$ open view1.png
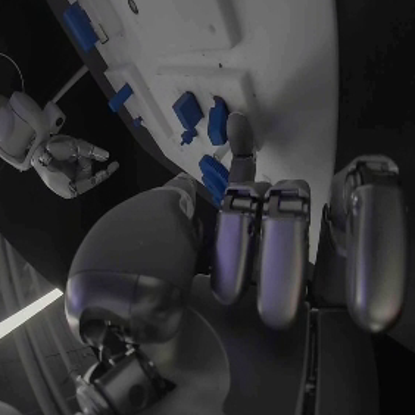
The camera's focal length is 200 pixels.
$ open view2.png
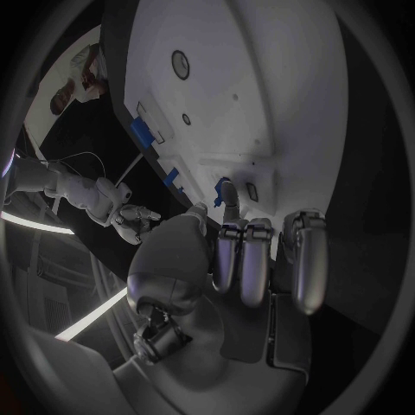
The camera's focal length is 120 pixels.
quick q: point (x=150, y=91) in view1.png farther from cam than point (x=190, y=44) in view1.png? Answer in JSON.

{"value": true}

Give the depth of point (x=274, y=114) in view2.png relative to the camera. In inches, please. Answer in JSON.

{"value_in": 2.6}

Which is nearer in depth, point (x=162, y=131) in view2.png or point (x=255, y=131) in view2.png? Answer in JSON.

{"value": "point (x=255, y=131) in view2.png"}

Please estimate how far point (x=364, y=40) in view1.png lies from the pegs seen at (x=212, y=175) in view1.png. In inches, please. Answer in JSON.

{"value_in": 8.2}

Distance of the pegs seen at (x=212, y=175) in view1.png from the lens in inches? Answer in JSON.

{"value_in": 10.0}

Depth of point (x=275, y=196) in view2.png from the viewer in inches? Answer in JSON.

{"value_in": 4.5}

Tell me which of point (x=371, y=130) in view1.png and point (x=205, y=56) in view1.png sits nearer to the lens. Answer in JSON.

{"value": "point (x=371, y=130) in view1.png"}

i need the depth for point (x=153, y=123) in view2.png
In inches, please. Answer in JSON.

{"value_in": 6.1}

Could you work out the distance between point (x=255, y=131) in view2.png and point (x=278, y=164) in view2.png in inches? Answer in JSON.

{"value_in": 1.3}

